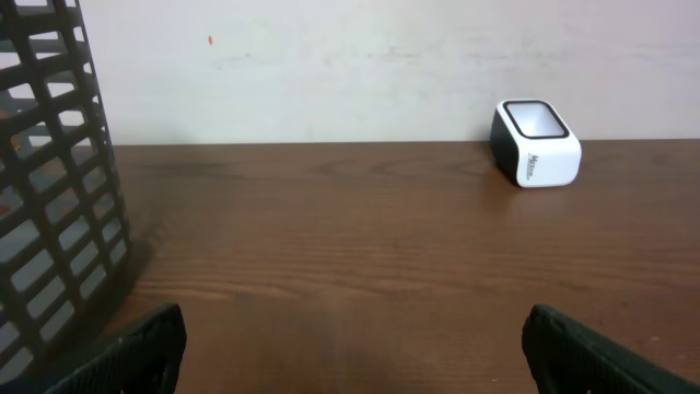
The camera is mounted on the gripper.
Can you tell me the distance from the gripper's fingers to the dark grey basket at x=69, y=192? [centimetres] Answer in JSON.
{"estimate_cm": 26.4}
